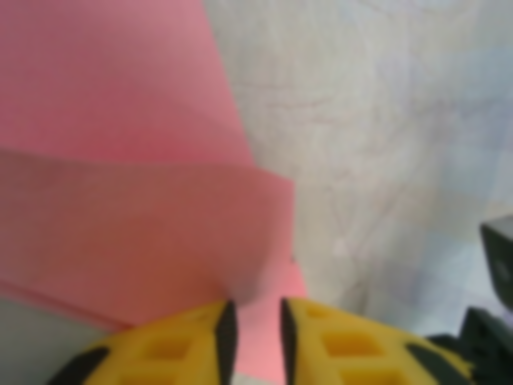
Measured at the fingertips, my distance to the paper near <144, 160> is 6cm.
